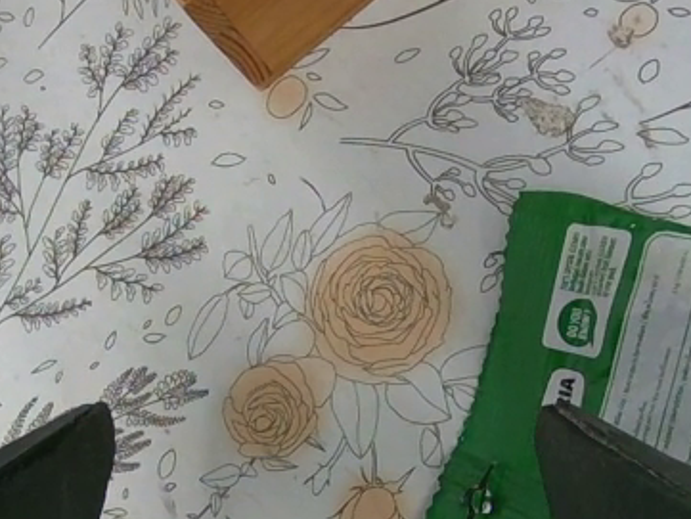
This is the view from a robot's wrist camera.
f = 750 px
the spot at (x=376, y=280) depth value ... 201 mm.
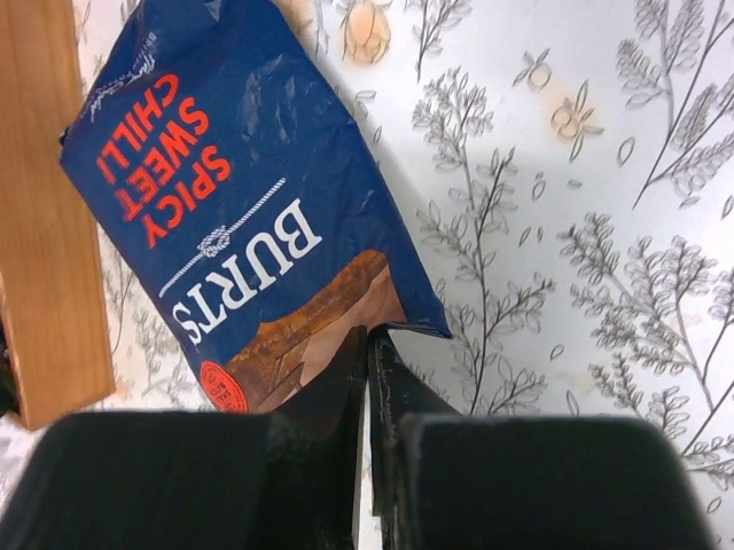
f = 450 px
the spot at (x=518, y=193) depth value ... 132 mm.
